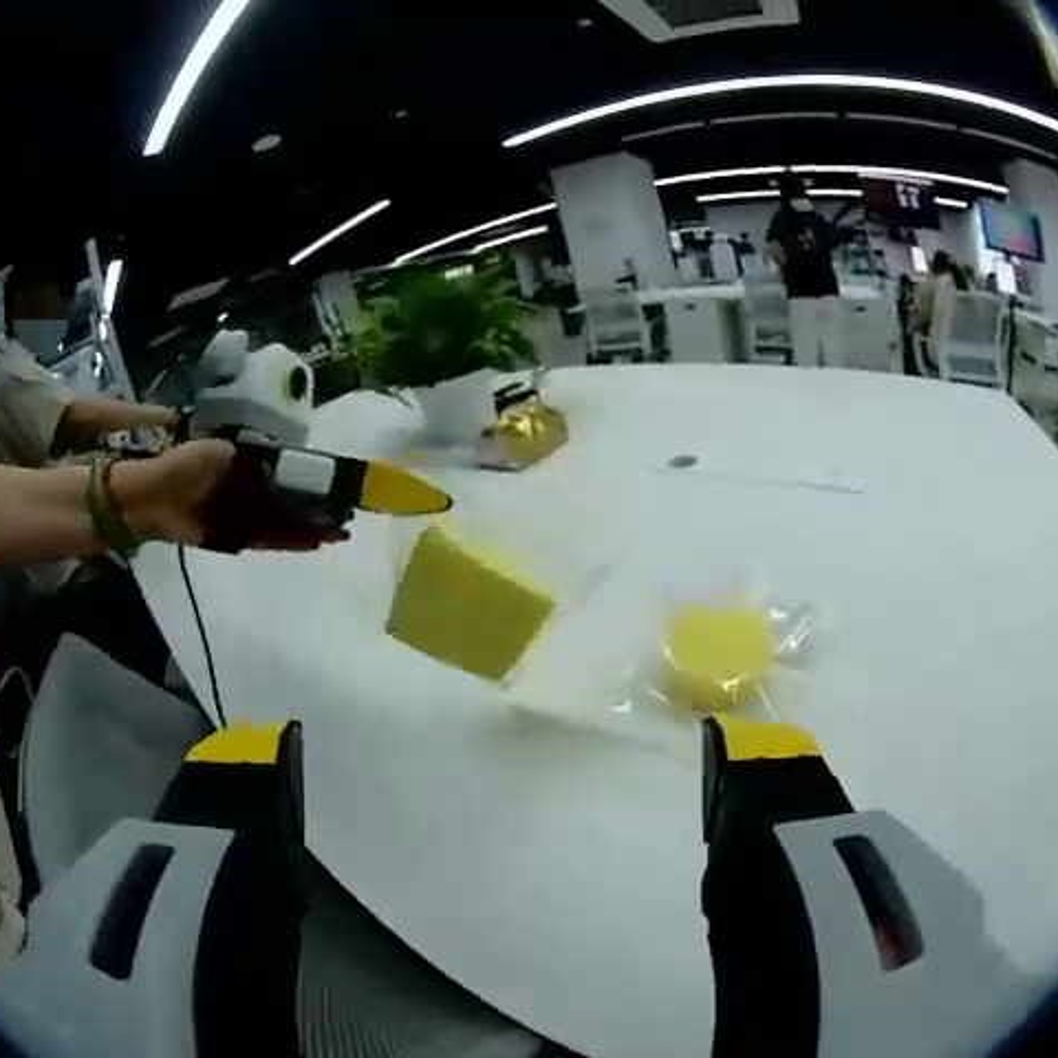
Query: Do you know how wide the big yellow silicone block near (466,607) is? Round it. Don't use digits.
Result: Eight centimetres.
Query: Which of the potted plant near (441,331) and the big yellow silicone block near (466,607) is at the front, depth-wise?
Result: The big yellow silicone block.
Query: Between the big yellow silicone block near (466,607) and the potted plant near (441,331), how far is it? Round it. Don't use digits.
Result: Sixty-four centimetres.
